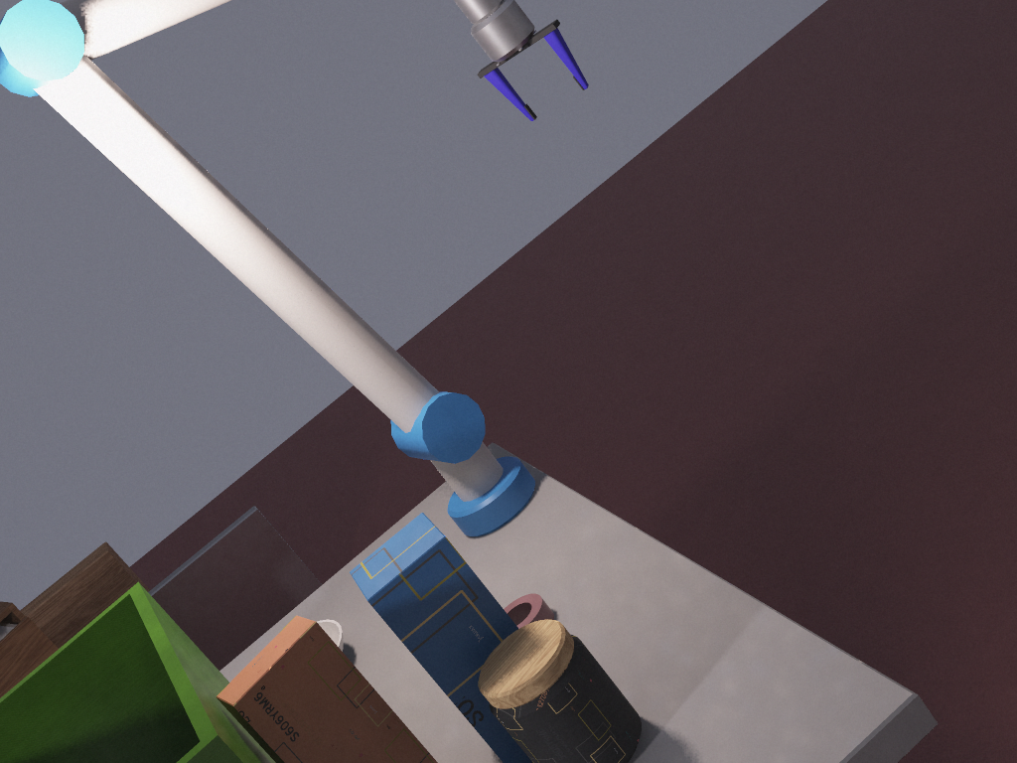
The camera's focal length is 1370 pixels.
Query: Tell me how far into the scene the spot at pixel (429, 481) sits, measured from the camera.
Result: 4.23 m.
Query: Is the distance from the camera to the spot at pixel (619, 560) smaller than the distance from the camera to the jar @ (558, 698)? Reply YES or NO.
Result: NO.
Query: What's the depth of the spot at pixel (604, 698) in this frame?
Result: 0.95 m.
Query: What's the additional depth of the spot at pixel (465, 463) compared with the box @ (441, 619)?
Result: 0.41 m.
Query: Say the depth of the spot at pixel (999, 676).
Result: 2.09 m.
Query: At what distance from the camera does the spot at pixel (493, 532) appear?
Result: 1.41 m.
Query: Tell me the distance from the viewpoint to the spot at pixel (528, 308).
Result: 5.06 m.
